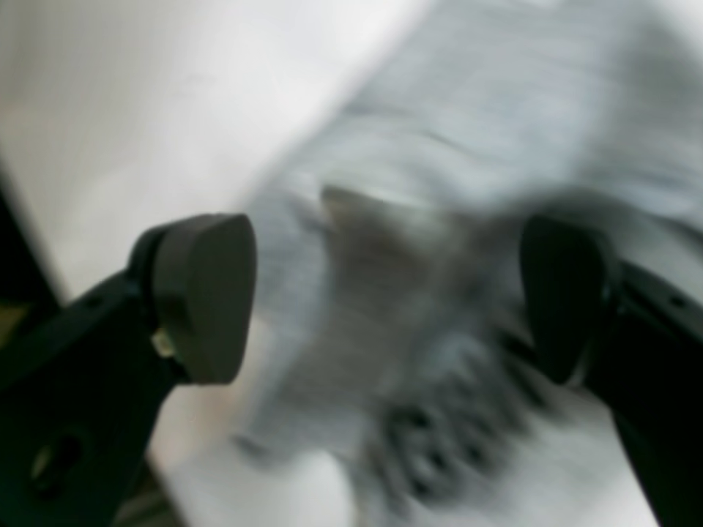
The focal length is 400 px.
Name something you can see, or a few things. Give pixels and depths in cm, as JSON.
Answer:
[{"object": "blurred shirt", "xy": [428, 147], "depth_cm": 20.6}]

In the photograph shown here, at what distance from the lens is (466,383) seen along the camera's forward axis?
18.6 cm

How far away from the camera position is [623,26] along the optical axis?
176mm

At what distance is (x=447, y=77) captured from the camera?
0.687 feet

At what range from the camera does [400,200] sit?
20.4 centimetres

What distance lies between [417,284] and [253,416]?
4.82 inches

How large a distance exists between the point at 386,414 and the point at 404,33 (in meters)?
0.21

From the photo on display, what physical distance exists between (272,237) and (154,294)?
0.567 feet

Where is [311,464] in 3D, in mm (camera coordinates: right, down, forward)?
(-21, 109, 220)

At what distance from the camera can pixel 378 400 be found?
20.5cm

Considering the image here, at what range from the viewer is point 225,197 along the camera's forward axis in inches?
10.28

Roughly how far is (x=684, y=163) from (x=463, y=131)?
3.85 inches

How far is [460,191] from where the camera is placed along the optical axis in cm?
19.4

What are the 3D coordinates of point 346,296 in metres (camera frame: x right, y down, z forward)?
(-0.002, 0.018, 0.219)

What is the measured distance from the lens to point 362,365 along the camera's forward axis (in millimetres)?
211
